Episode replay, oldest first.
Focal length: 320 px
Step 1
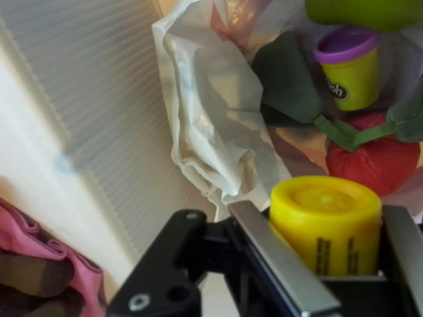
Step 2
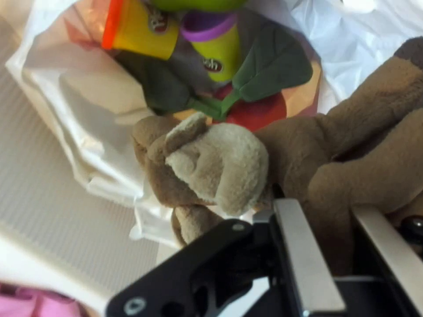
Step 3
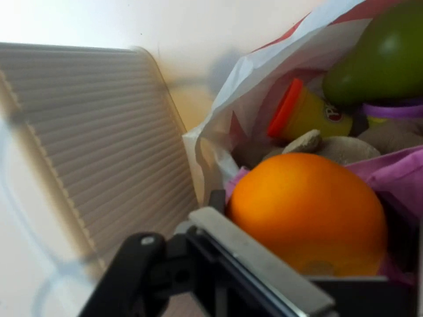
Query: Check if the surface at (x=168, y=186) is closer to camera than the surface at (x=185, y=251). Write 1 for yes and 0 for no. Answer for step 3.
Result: 0
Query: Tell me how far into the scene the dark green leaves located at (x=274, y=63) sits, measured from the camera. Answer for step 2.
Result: It's roughly 289 mm from the lens.
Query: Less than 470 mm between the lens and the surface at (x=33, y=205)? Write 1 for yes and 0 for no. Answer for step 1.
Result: 1
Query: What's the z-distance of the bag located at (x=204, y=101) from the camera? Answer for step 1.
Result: 230 mm, roughly.
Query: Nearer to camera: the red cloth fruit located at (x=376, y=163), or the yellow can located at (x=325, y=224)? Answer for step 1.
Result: Should be the yellow can.
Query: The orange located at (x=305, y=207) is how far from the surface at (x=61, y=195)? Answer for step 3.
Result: About 128 mm apart.
